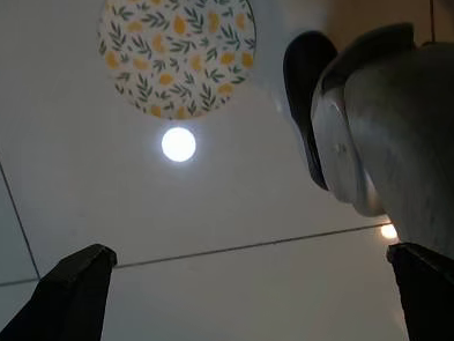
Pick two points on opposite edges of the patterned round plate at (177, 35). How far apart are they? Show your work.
Physical size ≈ 19.7 cm
Edge pixels: (106, 67), (250, 3)
Size in pixels = √((250 − 106)² + (67 − 3)²) = 158 px
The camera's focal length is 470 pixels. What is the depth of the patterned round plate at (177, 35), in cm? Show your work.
Distance from the camera = focal length × physical size / size in pixels = 470 × 19.7 / 158 = 58.6 cm
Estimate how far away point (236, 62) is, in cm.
59.8
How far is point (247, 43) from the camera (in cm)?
59.0
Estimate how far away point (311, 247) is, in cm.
67.4
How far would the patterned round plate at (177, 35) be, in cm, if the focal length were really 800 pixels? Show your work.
Distance from the camera = focal length × physical size / size in pixels = 800 × 19.7 / 158 = 99.7 cm
